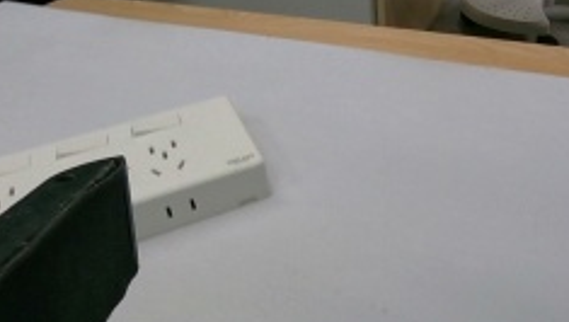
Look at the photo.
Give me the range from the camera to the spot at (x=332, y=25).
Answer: 54.3 cm from the camera.
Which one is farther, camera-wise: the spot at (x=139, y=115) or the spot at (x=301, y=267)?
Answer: The spot at (x=139, y=115), I'd say.
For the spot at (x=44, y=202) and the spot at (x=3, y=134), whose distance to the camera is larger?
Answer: The spot at (x=3, y=134) lies farther out.
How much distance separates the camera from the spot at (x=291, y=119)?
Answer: Looks like 36.1 cm.
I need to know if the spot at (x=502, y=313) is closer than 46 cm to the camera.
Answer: yes
